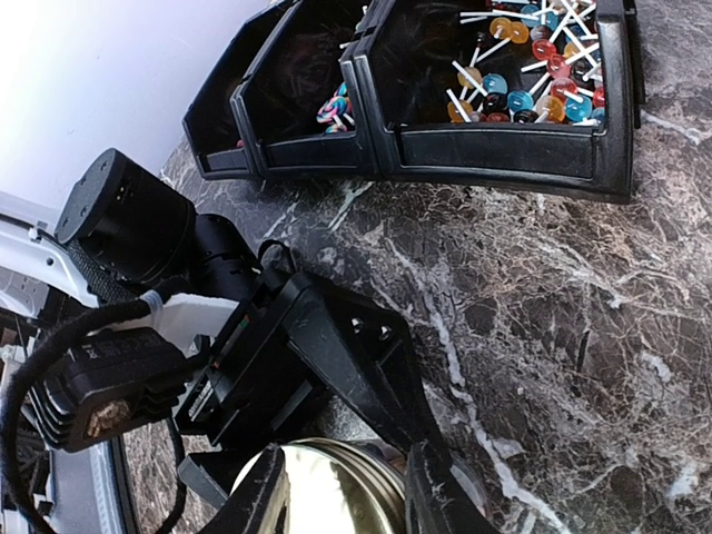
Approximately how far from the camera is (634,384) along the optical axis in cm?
11.1

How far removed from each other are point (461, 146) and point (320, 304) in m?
0.090

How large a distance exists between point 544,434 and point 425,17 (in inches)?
8.50

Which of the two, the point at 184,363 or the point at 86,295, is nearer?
the point at 184,363

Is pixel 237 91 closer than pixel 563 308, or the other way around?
pixel 563 308

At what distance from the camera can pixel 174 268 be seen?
191 millimetres

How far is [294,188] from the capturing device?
29.9 cm

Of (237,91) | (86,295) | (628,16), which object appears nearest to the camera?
(628,16)

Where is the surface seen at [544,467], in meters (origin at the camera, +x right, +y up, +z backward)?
(0.078, -0.078, -0.121)

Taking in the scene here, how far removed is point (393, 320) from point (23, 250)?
254 mm

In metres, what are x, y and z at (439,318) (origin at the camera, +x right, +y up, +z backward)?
(0.045, -0.024, -0.178)

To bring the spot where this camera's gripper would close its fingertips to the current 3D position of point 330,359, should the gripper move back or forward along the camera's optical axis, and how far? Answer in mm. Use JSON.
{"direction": "forward", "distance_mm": 34}

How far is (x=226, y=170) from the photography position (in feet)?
1.055

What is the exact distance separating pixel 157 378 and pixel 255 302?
51 millimetres

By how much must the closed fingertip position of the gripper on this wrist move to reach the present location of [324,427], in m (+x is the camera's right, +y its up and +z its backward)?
(-0.012, -0.036, -0.103)

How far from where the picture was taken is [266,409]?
18.2 centimetres

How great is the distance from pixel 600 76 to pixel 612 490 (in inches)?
7.02

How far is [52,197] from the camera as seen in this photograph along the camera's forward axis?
564mm

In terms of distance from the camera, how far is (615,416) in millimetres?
111

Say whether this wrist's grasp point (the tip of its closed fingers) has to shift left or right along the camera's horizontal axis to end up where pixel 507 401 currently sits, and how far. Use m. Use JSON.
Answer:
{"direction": "right", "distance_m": 0.067}

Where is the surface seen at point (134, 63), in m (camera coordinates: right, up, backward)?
(-0.367, 0.353, -0.527)

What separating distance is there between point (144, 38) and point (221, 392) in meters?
0.643

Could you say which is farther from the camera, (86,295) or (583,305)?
(86,295)

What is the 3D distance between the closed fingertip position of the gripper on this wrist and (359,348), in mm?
42

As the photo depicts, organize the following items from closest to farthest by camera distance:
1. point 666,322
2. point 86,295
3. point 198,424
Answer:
point 666,322, point 198,424, point 86,295

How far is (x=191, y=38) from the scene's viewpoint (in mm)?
553

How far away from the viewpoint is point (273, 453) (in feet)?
0.281
